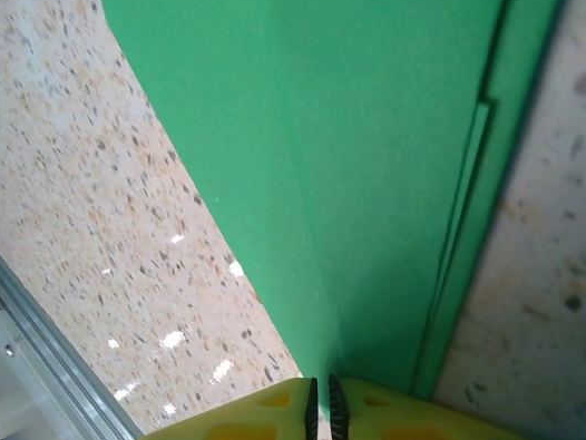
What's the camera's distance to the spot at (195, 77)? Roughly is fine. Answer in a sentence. I'd say 0.09 metres.
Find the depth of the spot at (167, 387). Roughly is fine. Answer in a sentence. It's 0.16 metres away.
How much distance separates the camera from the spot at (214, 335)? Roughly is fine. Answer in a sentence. Its depth is about 0.12 metres.
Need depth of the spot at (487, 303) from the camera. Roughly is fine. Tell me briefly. Maybe 0.06 metres.
